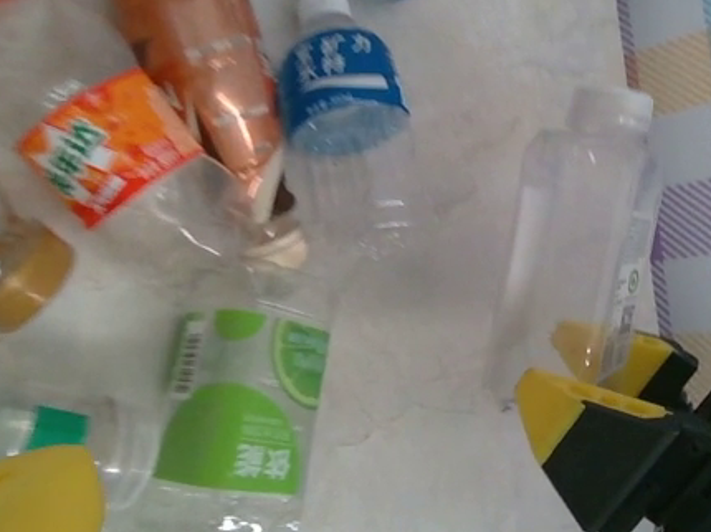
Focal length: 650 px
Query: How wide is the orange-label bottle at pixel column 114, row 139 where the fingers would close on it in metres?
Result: 0.052
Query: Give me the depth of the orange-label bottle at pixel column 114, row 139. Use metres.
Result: 0.241
